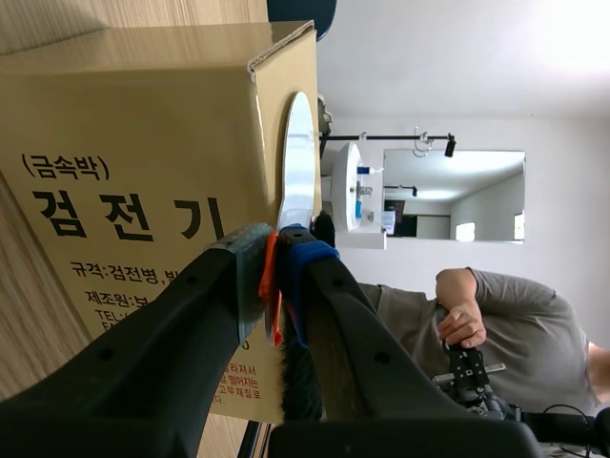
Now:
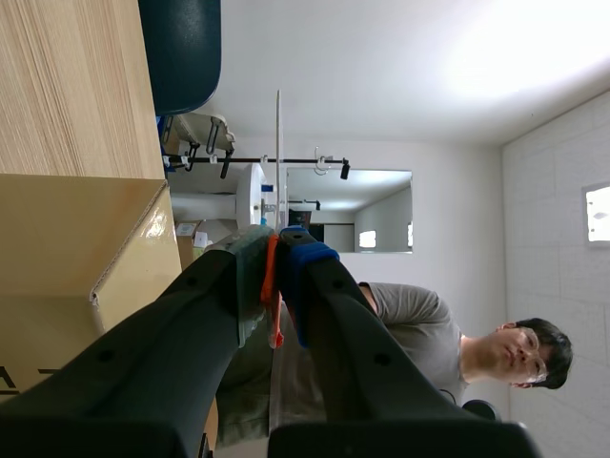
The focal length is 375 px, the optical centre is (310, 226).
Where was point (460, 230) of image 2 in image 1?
[584, 221]
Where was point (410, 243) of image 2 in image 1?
[518, 236]
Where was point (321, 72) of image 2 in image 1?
[428, 40]
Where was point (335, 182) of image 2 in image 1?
[435, 167]
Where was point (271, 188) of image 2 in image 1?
[367, 170]
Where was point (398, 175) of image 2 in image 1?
[509, 157]
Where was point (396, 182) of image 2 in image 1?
[505, 166]
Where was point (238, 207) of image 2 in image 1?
[334, 189]
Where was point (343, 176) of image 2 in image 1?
[448, 154]
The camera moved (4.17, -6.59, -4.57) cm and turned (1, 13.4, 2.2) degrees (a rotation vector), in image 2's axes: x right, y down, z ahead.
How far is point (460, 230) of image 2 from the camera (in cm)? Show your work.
Same point in image 1: (584, 221)
Lens distortion: small
With the camera's turn undone = (584, 221) rotated by (-1, -13.4, -2.2) degrees = (467, 220)
Shift in y = 220 - 230 = -10 px
Pixels from centre = 220 - 226 = -6 px
Depth = (focal length · move down - pixels from centre · move ahead) / shift = (375 · (-6.59) - (-6) · (-4.57)) / (-10) = (-2471.25 - 27.42) / (-10) = -2498.67 / (-10) = 249.9 cm
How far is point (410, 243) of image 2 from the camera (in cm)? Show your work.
Same point in image 1: (518, 236)
Lens distortion: small
With the camera's turn undone = (518, 236) rotated by (-1, -13.4, -2.2) degrees = (415, 236)
Shift in y = 236 - 243 = -7 px, too small to triangulate
Estimated depth ≈ 254.7 cm
